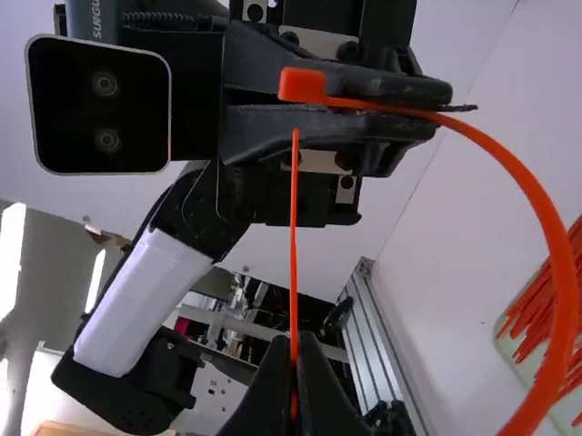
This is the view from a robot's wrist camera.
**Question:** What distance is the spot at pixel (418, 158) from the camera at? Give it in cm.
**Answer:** 79 centimeters.

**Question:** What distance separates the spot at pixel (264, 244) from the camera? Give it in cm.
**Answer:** 87 centimeters.

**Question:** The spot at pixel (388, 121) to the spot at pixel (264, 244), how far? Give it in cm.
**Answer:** 80 centimeters.

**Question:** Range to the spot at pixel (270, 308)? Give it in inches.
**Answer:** 76 inches.

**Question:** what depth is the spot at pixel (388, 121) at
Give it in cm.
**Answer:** 8 centimeters.

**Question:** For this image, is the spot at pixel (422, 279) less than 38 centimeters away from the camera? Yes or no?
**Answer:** No.

